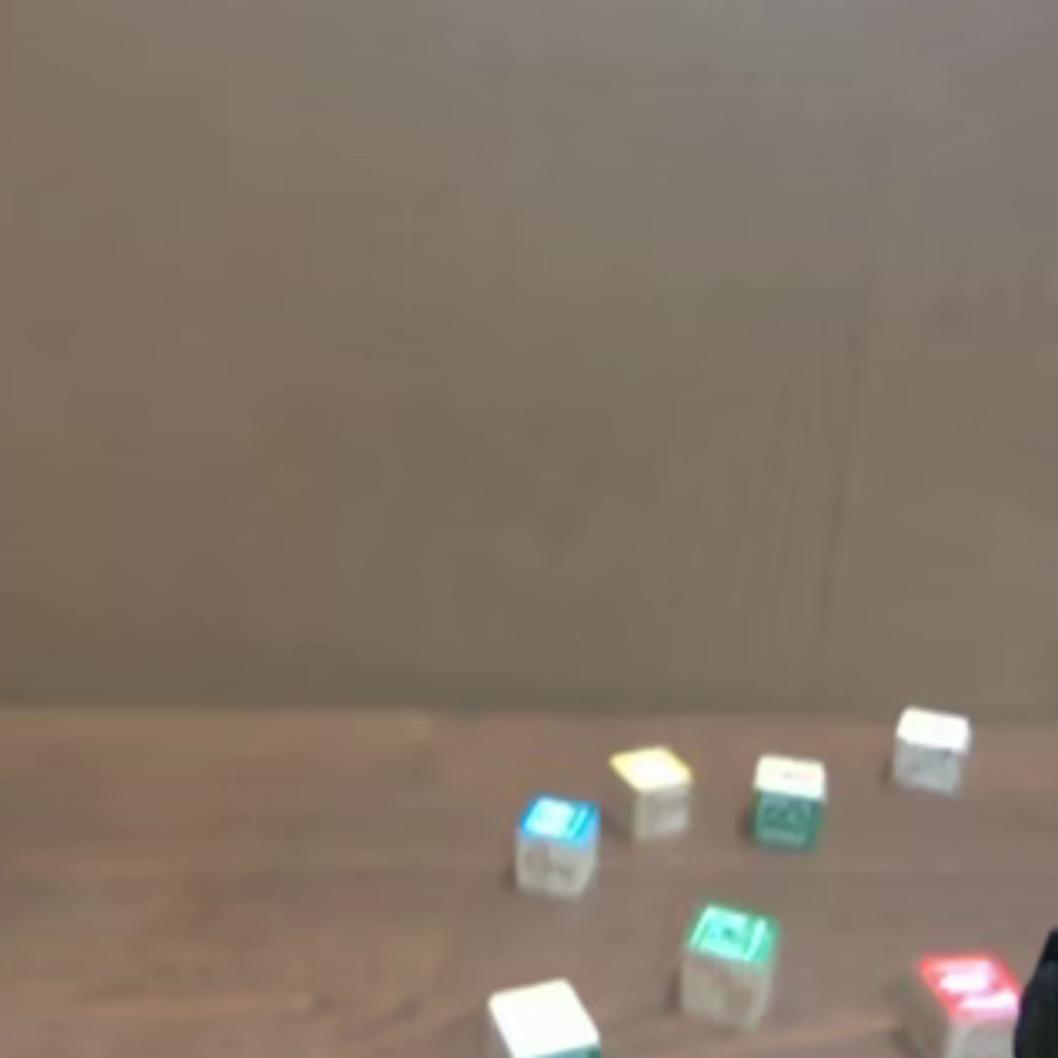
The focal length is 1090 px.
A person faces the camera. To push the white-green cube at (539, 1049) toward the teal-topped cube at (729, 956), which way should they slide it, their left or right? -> left
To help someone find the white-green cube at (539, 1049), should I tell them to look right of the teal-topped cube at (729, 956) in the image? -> no
